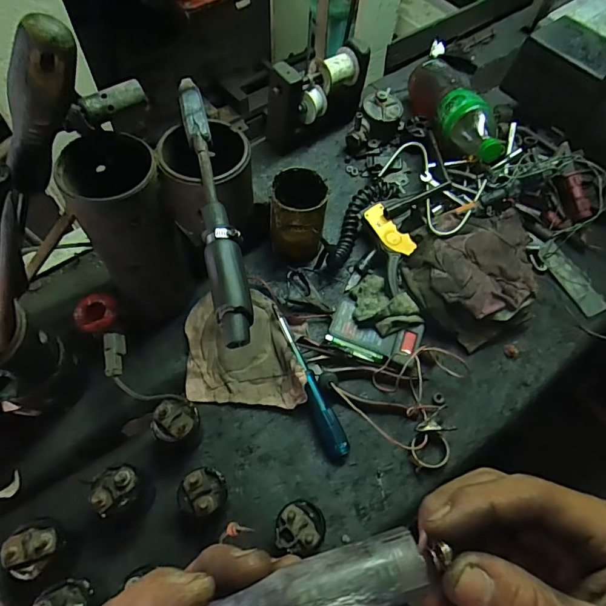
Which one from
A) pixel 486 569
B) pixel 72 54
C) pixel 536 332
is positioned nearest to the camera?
pixel 486 569

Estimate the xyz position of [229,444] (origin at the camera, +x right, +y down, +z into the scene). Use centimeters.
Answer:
(-8.8, 17.0, 52.7)

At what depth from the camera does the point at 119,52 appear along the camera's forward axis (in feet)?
7.43

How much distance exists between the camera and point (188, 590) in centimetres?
15.5

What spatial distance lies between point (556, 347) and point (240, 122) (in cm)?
77.5

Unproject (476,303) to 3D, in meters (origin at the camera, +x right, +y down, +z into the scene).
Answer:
(0.228, 0.001, 0.575)

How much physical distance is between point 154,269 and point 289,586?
38.3 centimetres

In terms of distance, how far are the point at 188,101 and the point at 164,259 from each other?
0.16 m

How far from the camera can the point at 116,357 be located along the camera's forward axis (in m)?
0.47

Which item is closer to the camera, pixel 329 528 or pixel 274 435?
pixel 329 528

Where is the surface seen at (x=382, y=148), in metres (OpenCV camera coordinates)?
(0.139, -0.271, 0.769)

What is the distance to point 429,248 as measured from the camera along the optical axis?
610mm

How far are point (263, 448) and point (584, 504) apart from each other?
39.4 centimetres

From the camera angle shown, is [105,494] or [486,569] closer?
[486,569]

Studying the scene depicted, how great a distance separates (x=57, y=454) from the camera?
0.50 m

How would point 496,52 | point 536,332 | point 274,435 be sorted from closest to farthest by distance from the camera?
point 274,435 → point 536,332 → point 496,52

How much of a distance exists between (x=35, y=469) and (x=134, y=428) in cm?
10.9

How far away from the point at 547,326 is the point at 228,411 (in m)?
0.46

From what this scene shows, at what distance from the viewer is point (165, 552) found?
47.6 centimetres

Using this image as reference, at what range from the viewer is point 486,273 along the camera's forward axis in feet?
1.94

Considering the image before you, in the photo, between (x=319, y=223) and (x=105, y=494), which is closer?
(x=105, y=494)

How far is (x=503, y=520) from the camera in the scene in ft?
0.57

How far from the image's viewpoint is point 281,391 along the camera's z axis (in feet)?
1.79
